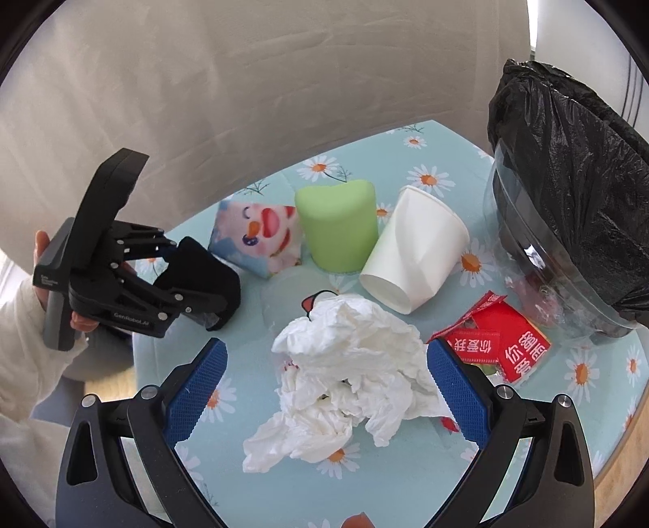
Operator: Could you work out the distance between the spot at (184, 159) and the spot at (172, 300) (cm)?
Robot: 43.7 cm.
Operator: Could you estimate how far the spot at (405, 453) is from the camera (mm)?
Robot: 149 mm.
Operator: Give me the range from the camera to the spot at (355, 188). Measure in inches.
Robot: 7.4 in.
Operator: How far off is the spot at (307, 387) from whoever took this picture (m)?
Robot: 0.151 m.
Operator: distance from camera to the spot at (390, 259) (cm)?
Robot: 18.3 cm.
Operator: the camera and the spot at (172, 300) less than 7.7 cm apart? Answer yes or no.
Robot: No.
